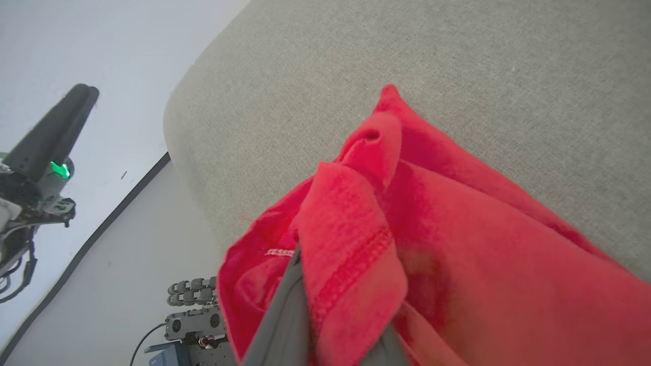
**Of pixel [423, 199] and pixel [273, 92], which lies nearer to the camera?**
Pixel [423, 199].

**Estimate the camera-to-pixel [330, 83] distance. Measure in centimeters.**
~24.8 centimetres.

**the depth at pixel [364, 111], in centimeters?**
~22.1 centimetres.

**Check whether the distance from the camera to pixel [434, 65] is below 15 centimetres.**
No.

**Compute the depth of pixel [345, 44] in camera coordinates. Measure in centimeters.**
~25.8 centimetres.

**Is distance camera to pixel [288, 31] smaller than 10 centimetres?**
No.

